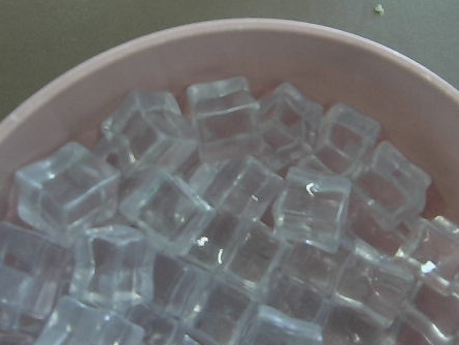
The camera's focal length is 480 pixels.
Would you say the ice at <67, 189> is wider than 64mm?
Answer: nope
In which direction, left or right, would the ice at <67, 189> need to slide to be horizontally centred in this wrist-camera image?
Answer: right
